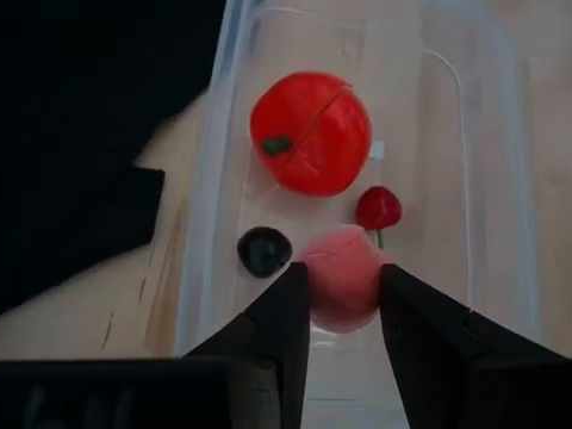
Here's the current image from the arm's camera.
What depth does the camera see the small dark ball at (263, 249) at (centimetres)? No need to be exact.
The small dark ball at (263, 249) sits 19 cm from the camera.
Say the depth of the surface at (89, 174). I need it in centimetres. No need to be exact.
The range from the camera to the surface at (89, 174) is 18 cm.
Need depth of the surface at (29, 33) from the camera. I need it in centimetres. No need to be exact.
In this image, the depth of the surface at (29, 33) is roughly 19 cm.
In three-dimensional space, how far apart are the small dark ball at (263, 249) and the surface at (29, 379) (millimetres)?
A string stretched from the small dark ball at (263, 249) to the surface at (29, 379) would measure 150 mm.
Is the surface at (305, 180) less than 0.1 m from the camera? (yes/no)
No.
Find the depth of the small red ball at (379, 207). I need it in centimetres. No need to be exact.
The small red ball at (379, 207) has a depth from the camera of 20 cm.
